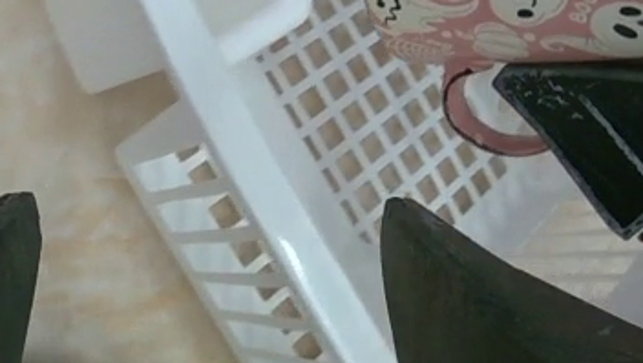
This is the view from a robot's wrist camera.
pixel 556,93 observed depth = 0.31 meters.
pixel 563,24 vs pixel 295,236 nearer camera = Pixel 295,236.
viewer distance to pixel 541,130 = 0.32 meters.
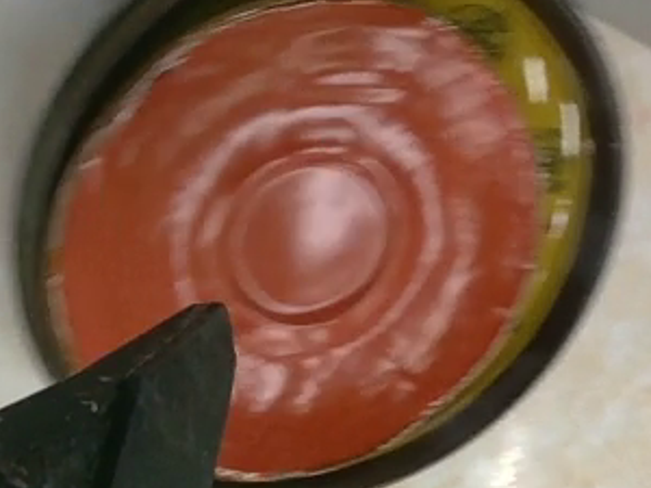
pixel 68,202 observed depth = 0.19 meters.
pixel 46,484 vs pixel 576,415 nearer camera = Pixel 46,484.
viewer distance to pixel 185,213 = 0.20 meters.
